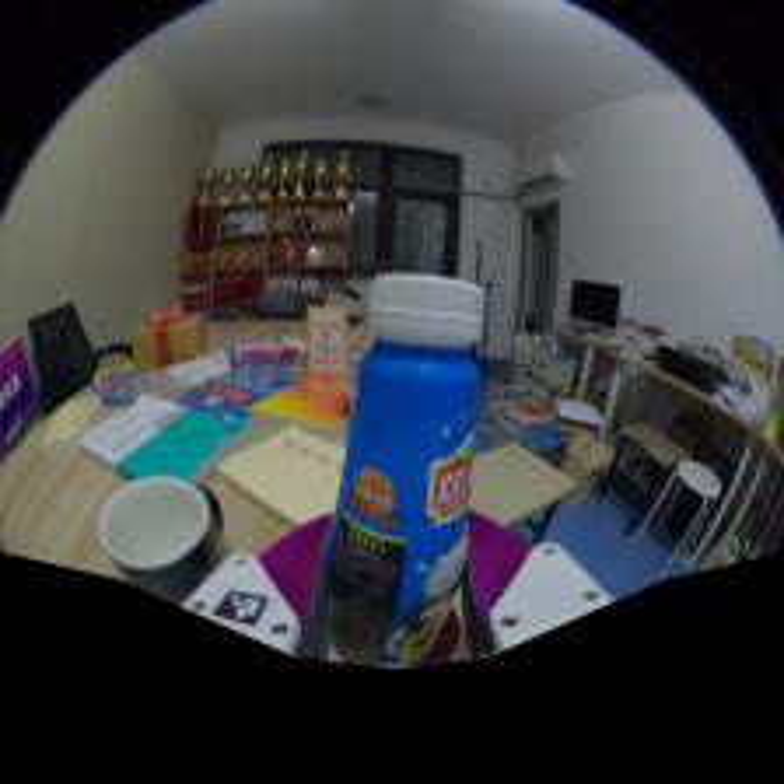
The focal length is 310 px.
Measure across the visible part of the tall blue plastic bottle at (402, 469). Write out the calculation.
Actual size ≈ 3.9 cm
Edges: (345, 460), (469, 481)
Size in pixels = √((469 - 345)² + (481 - 460)²) = 126 px
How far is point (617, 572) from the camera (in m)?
0.919
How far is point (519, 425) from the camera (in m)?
1.466
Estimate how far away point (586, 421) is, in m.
1.345
